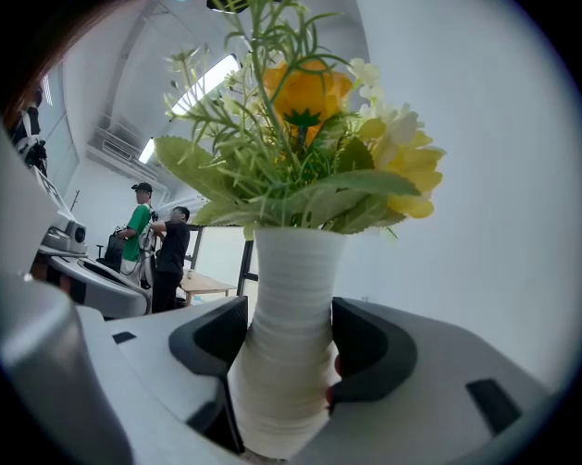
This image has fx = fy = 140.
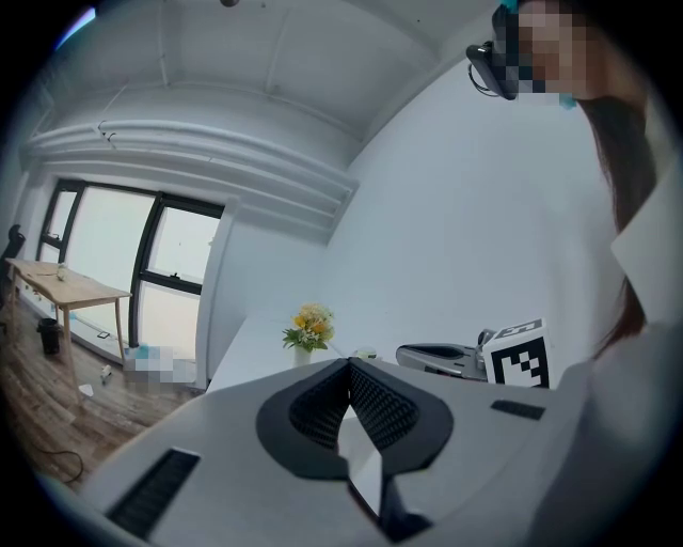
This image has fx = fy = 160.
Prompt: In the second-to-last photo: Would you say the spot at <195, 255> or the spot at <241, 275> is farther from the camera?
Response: the spot at <195, 255>

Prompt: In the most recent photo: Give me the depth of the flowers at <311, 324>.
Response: 0.37 metres

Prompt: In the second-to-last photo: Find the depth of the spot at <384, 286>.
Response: 0.99 metres

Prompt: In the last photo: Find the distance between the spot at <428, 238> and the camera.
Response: 0.53 metres

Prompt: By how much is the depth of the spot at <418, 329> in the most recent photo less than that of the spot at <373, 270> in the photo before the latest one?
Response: 0.61 metres

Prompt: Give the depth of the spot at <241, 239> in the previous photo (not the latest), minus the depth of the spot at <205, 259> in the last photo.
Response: 0.94 metres

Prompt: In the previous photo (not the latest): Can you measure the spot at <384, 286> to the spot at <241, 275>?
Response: 1.76 metres

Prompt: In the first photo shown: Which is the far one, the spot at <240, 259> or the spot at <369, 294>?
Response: the spot at <240, 259>

